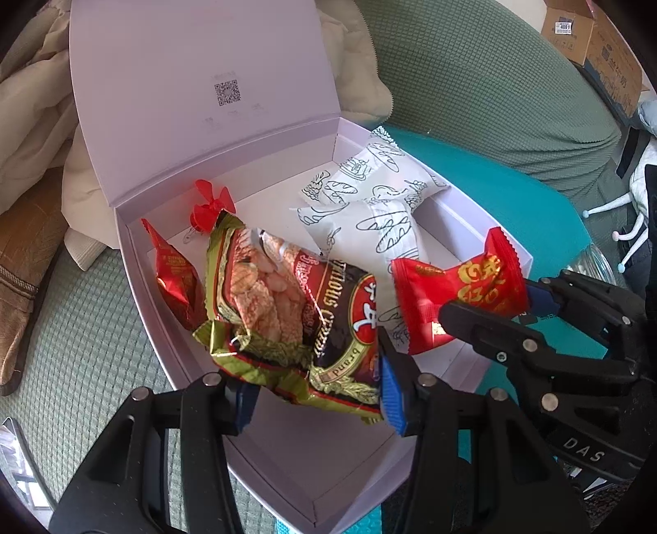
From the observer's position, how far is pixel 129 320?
0.141 metres

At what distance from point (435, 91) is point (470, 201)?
0.944ft

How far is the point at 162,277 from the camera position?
4.26 inches

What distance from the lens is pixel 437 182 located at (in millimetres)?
168

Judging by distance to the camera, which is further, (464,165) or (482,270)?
(464,165)

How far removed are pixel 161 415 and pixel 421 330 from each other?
11.9 cm

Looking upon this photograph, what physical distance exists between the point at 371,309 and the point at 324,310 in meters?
0.018

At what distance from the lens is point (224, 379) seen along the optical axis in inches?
3.01

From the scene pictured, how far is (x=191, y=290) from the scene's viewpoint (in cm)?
11.7

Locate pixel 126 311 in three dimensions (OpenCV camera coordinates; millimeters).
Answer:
(-144, 36, 144)

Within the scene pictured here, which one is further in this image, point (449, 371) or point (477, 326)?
point (449, 371)

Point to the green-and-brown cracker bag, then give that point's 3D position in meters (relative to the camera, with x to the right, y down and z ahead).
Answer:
[296,316], at (-0.008, 0.019, 0.087)

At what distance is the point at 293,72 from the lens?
0.563 ft

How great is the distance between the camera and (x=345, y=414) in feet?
0.417

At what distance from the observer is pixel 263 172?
0.681 feet

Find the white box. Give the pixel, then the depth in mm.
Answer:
(288, 464), 106 mm

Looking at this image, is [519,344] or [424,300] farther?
[424,300]

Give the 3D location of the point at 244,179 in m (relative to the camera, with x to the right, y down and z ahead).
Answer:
(-0.064, -0.071, 0.199)

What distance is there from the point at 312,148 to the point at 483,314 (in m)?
0.207
